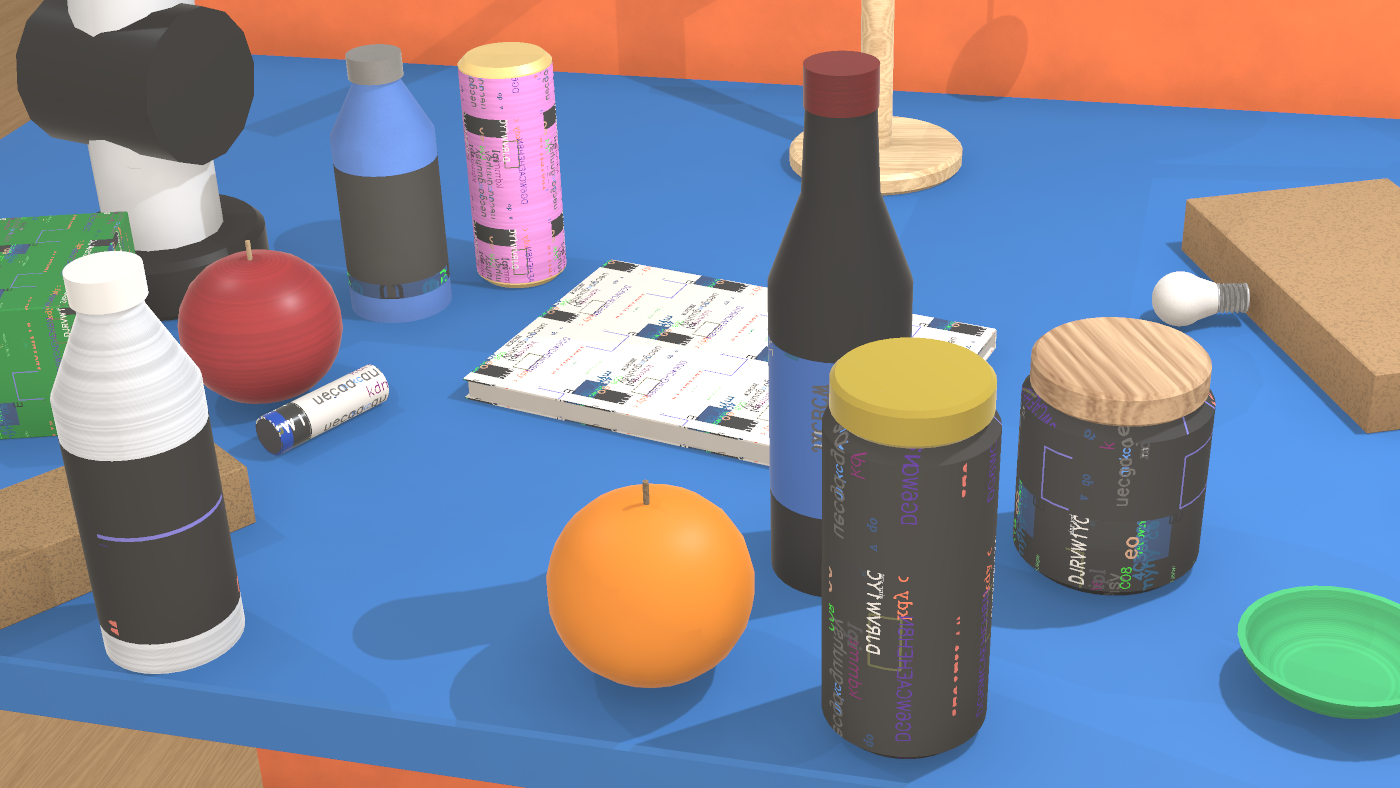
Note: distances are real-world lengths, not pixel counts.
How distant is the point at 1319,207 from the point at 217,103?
0.630 metres

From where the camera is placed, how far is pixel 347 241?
41.57 inches

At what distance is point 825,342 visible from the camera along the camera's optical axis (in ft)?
2.490

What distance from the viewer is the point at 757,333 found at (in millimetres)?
1016

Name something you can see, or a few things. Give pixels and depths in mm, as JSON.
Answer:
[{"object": "bottle", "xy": [143, 476], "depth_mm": 740}, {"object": "can", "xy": [513, 163], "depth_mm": 1061}]

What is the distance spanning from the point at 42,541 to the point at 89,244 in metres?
0.230

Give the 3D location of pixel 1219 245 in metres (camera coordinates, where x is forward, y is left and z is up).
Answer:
(1.068, -0.294, 0.084)

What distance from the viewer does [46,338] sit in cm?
93.7

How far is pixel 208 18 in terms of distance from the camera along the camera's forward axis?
1037 mm

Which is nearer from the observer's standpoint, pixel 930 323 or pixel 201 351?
pixel 201 351

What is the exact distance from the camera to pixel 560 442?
3.095ft

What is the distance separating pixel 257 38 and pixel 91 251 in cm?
54.4

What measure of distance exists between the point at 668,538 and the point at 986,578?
0.123 m

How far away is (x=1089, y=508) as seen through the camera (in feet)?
2.589

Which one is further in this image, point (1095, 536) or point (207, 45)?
point (207, 45)

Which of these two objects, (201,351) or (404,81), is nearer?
(201,351)

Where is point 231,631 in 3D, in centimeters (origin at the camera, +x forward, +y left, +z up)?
(79.7, 19.8, -10.0)

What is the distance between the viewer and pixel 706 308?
104.4 cm
